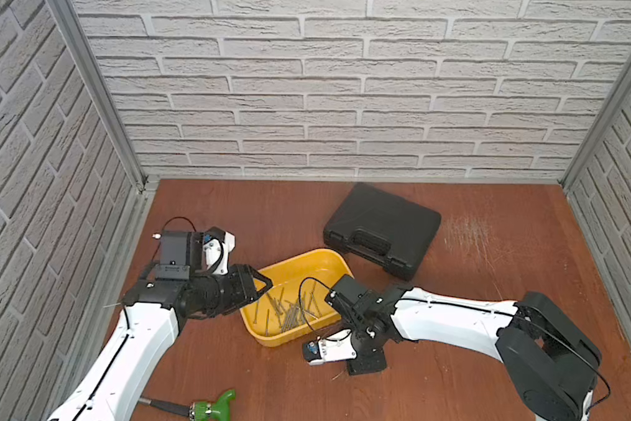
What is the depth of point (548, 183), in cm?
124.7
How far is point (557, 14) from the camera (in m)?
0.916
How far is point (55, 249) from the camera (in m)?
0.898
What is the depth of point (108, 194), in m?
1.117
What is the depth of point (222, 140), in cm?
117.0
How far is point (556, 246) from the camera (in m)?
1.104
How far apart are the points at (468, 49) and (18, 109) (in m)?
0.883
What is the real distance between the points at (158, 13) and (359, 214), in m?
0.611
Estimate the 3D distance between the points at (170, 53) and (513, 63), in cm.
75.6
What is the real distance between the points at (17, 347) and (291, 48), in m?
0.782
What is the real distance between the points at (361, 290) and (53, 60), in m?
0.753
